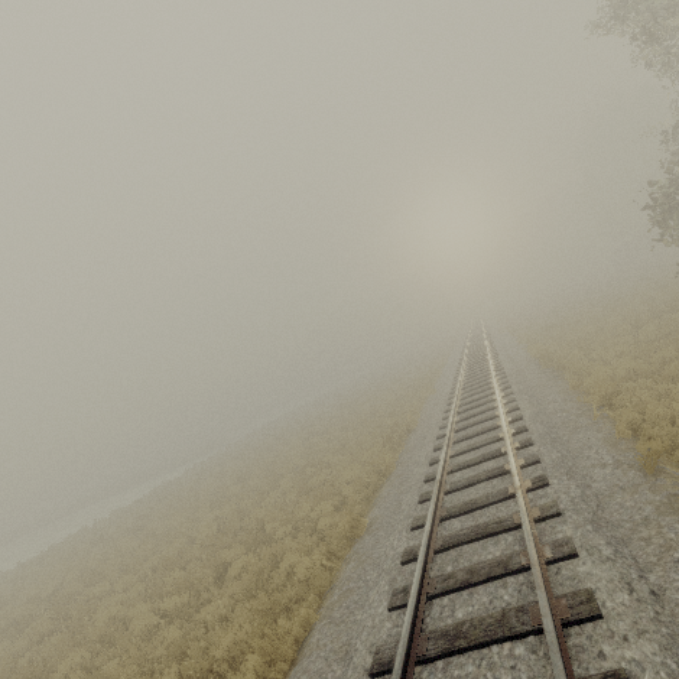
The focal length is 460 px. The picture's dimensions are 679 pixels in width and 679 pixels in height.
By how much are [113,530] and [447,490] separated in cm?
2355

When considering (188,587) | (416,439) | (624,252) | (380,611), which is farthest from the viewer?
(624,252)

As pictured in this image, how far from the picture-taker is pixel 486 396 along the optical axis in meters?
15.7

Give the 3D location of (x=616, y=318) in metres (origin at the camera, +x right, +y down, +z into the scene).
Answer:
(12.81, -0.92, 20.25)

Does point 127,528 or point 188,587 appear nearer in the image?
point 188,587

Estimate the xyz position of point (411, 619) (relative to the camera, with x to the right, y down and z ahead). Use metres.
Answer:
(0.83, 3.19, 5.16)

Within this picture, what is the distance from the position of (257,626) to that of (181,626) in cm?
338

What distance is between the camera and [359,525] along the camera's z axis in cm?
974

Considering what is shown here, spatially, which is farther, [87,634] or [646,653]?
[87,634]

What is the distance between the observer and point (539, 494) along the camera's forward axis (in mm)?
7100

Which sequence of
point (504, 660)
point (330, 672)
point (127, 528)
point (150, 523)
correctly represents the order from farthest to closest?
1. point (127, 528)
2. point (150, 523)
3. point (330, 672)
4. point (504, 660)

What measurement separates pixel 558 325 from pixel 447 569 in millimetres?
24269

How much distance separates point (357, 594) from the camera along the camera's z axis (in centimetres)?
704

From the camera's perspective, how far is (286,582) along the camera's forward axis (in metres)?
9.60

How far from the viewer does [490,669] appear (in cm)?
421

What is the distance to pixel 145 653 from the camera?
881 centimetres

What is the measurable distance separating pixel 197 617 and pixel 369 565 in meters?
4.18

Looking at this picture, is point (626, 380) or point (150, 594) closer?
point (626, 380)

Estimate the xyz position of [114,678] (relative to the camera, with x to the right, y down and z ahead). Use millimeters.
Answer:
(-3748, 5747, 8106)

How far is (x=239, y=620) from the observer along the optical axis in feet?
26.7
